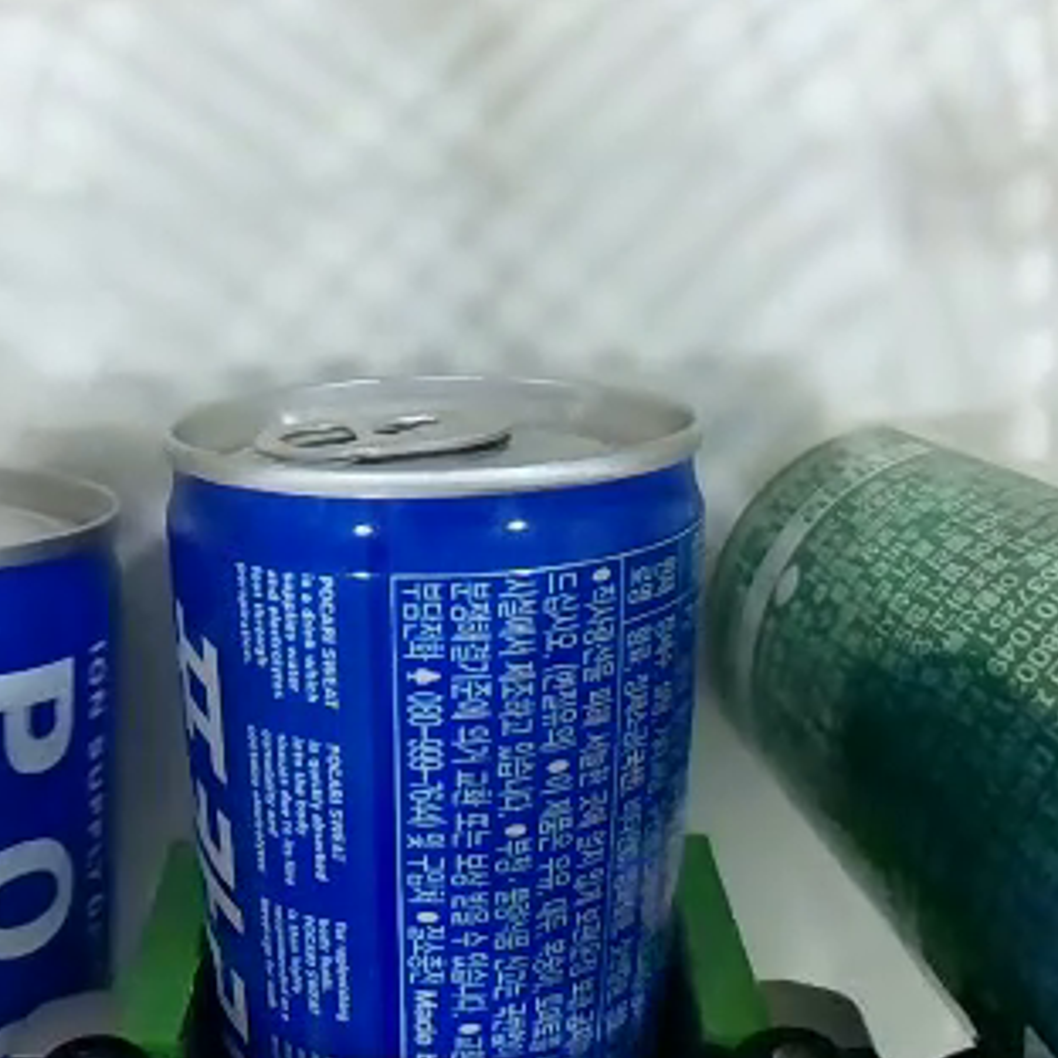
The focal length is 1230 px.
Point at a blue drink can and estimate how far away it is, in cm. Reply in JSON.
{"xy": [439, 574], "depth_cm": 9.7}
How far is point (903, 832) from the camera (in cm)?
10.7
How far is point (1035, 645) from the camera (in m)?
0.097
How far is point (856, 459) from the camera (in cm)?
14.6
